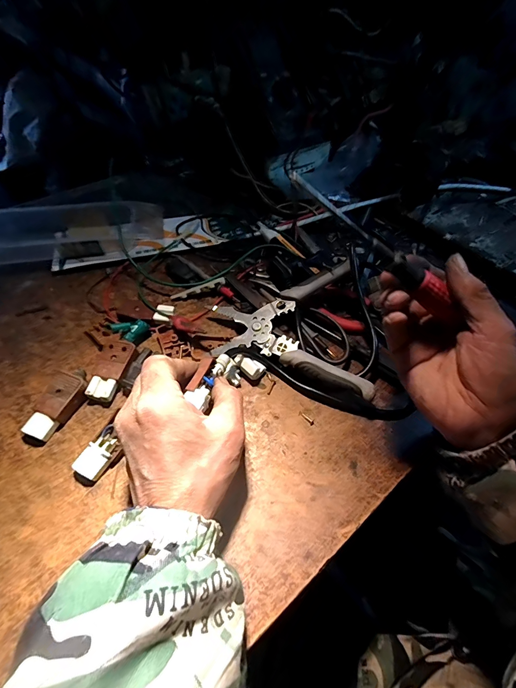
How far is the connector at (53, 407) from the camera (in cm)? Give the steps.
Edges: (84, 371), (26, 441)
Actual size parallel to the image plane ≈ 8.2 cm
Size in the image = √((84 − 26)² + (441 − 371)²) = 91 px
Focal length ≈ 340 px
Depth = focal length × actual size ÷ size in the image = 340 × 8.2 ÷ 91 = 30.6 cm
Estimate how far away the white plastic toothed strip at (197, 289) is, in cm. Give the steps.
Edges: (171, 299), (225, 280)
Actual size parallel to the image plane ≈ 6.9 cm
Size in the image = √((225 − 171)² + (299 − 280)²) = 57 px
Depth = focal length × actual size ÷ size in the image = 340 × 6.9 ÷ 57 = 41.2 cm
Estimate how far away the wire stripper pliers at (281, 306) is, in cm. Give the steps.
Edges: (213, 309), (372, 397)
Actual size parallel to the image plane ≈ 20.0 cm
Size in the image = √((372 − 213)² + (397 − 309)²) = 182 px
Depth = focal length × actual size ÷ size in the image = 340 × 20.0 ÷ 182 = 37.4 cm
